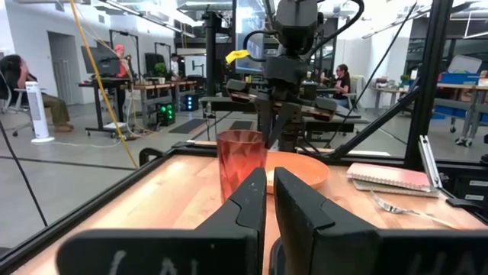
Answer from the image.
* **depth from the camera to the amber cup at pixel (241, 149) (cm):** 37.5
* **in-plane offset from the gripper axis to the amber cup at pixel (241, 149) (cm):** 1.8 to the left and 8.6 down
